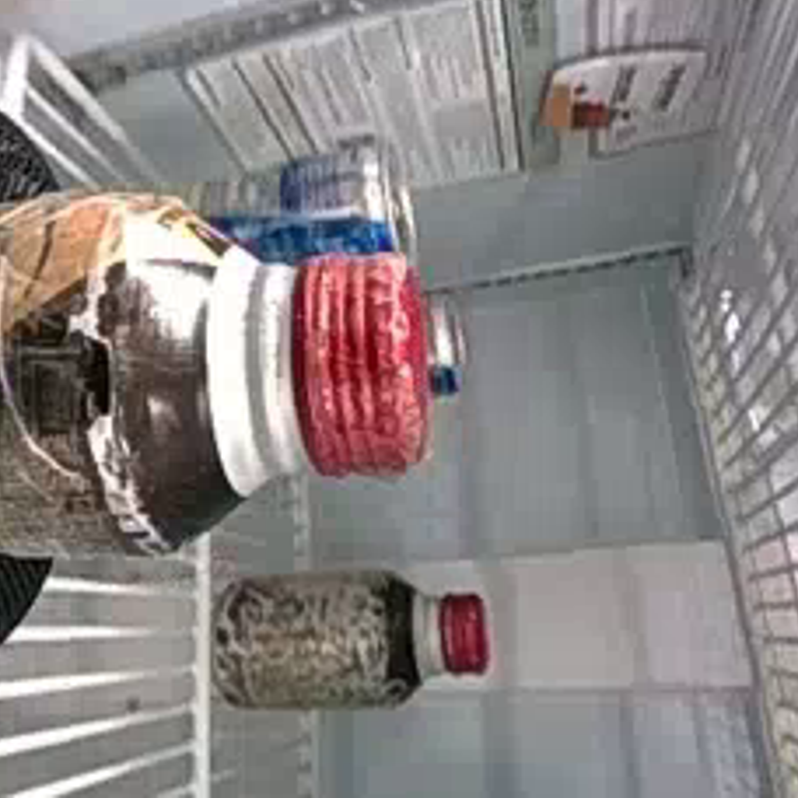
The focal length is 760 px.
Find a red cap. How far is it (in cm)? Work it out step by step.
Position in the image: (362, 379)
Edges: (362, 257), (362, 470)
Span in pixels = 470 − 257 = 213 px
Actual span ≈ 3.5 cm
Depth = focal length × actual span / span in pixels = 760 × 3.5 / 213 = 12.5 cm
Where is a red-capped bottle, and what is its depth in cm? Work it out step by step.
Position in the image: (330, 638)
Edges: (216, 645), (489, 633)
Span in pixels = √((489 − 216)² + (645 − 633)²) = 273 px
Actual span ≈ 12.9 cm
Depth = focal length × actual span / span in pixels = 760 × 12.9 / 273 = 35.9 cm
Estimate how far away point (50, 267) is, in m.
0.123
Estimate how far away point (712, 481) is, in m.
0.491
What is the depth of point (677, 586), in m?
0.466
